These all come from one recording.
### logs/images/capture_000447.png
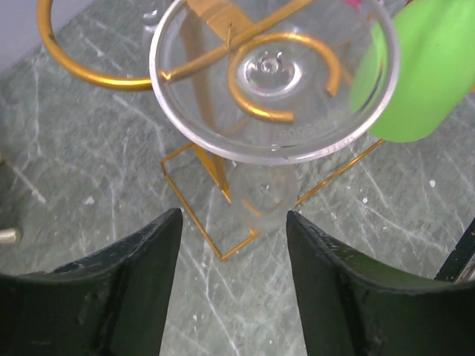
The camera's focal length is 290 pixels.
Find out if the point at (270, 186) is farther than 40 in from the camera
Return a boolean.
False
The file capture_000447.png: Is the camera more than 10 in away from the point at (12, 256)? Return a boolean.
True
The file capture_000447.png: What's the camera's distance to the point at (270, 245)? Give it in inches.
Approximately 15.9 in.
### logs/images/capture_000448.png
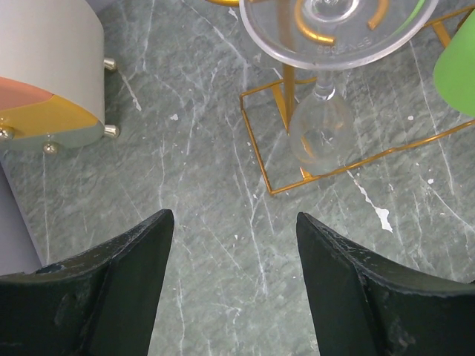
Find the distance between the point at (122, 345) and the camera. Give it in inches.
Approximately 3.4 in.
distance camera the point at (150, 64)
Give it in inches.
Approximately 20.1 in.
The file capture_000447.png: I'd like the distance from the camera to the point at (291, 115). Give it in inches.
Approximately 3.2 in.
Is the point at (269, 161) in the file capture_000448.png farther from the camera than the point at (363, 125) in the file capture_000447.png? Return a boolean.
True
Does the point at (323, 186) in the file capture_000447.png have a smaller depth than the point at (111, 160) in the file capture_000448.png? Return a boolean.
True
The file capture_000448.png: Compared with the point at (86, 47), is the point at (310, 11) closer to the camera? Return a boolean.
True
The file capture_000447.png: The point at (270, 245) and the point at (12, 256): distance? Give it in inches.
Approximately 14.1 in.
